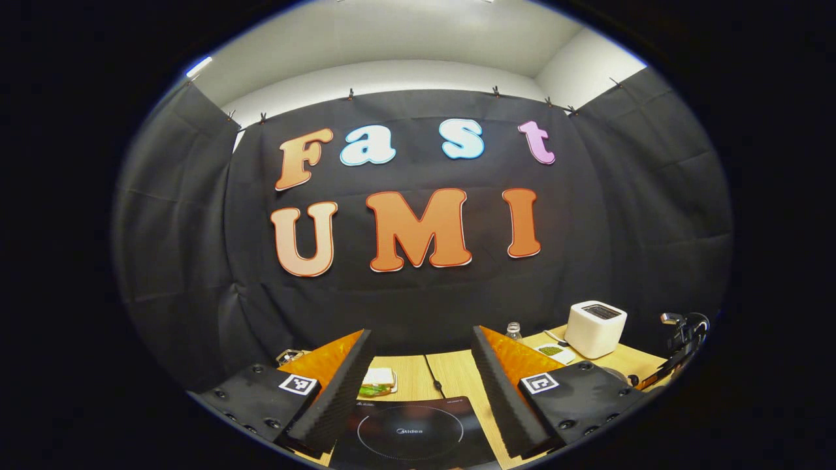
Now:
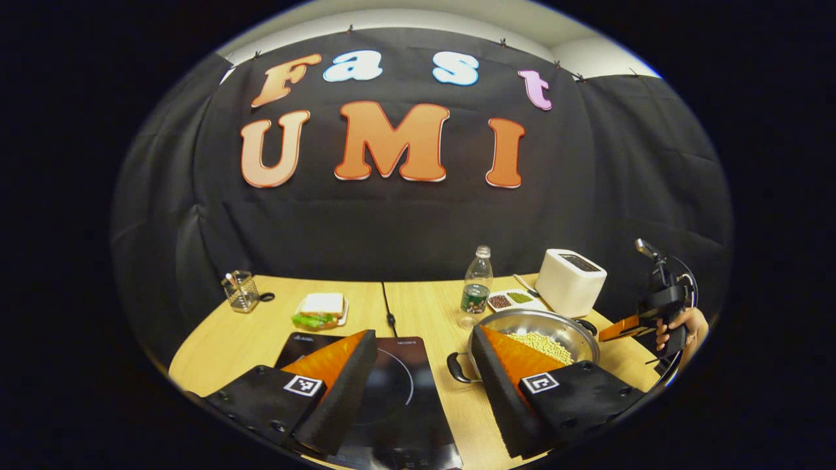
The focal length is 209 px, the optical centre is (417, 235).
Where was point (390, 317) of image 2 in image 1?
[436, 383]
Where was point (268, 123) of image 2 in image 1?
[296, 211]
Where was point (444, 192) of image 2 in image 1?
[472, 273]
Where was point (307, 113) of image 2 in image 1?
[334, 205]
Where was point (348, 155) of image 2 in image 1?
[381, 249]
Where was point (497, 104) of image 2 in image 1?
[506, 173]
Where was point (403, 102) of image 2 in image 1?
[422, 188]
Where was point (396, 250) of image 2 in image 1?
[435, 326]
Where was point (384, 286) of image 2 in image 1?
[426, 358]
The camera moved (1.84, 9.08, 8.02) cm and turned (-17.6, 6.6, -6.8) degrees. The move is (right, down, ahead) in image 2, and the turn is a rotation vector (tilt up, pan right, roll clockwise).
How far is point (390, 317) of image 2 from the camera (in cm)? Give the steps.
In image 1: (436, 383)
Lens distortion: too large to triangulate
Depth ≈ 46.2 cm
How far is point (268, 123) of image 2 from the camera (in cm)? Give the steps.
In image 1: (296, 211)
Lens distortion: too large to triangulate
Depth ≈ 47.1 cm
